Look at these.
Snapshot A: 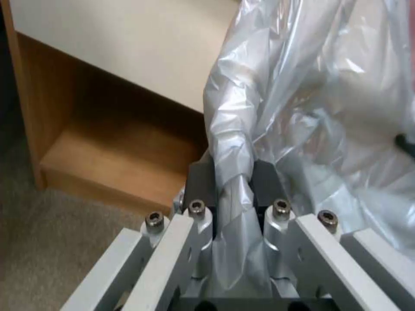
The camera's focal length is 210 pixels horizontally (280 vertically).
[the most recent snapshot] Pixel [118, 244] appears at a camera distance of 78 millimeters.
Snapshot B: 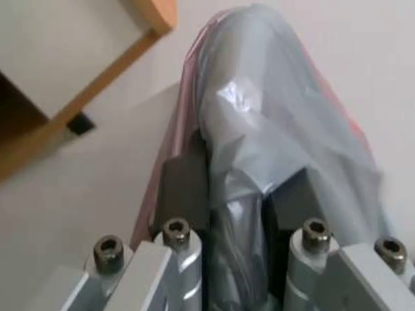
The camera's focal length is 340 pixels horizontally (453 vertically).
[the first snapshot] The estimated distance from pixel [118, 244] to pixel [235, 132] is 70 millimeters.
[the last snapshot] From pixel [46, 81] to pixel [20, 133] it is 109 millimeters.
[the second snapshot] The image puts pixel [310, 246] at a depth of 93 millimeters.
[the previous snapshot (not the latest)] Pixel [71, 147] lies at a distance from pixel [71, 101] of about 85 millimeters.
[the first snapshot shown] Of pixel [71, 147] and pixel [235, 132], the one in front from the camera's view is pixel [235, 132].
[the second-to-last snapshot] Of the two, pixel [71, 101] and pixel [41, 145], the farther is pixel [71, 101].
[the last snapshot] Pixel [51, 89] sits 332 millimeters from the camera.
